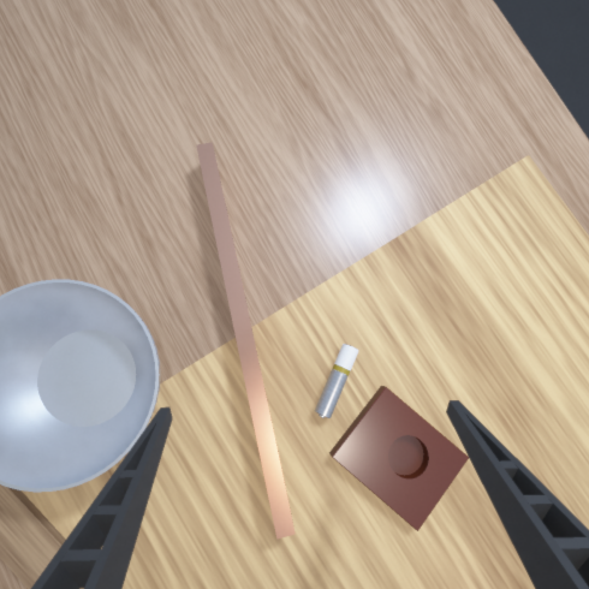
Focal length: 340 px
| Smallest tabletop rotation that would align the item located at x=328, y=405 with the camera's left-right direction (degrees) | 66 |
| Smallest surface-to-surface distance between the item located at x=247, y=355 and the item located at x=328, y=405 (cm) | 2.6 |
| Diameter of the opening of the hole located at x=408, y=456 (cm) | 2.4 |
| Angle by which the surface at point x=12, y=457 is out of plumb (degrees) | 28 |
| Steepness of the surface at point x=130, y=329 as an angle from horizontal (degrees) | 51 |
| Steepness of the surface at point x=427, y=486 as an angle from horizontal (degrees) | 0 |
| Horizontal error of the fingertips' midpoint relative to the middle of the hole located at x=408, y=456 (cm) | 7.8 |
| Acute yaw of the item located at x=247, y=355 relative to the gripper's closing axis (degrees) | 79 |
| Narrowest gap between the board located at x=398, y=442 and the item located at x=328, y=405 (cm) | 1.3 |
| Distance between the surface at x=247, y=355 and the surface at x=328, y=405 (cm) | 5.6 |
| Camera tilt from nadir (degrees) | 12 |
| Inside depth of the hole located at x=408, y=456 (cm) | 0.7 |
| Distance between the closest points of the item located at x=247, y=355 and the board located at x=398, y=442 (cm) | 2.9 |
